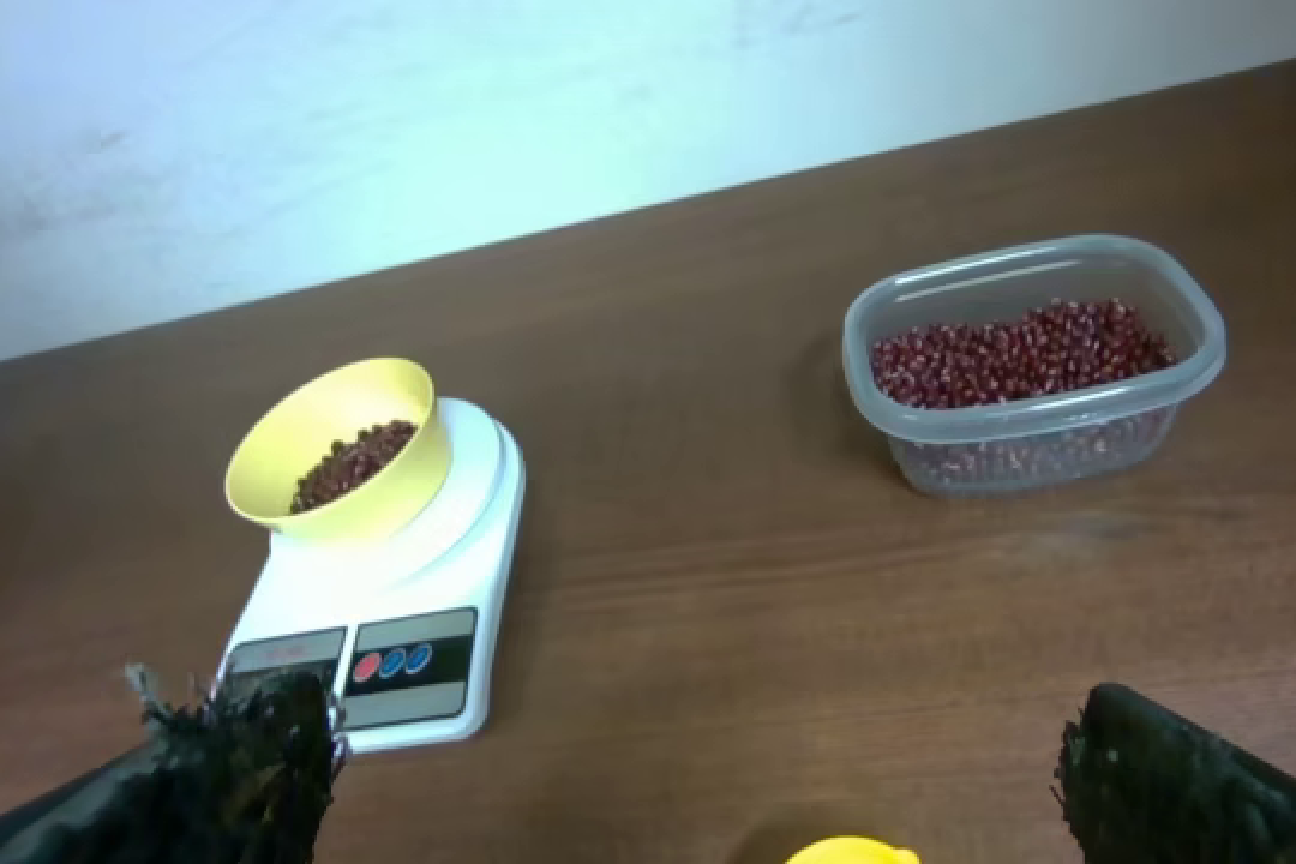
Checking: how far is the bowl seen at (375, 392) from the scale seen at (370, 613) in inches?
~5.4 in
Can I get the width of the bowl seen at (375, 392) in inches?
About 4.7 in, judging by the image.
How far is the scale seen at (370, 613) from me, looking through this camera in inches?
I'd estimate 15.9 in.
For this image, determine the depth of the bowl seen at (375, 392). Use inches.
Approximately 18.4 in.
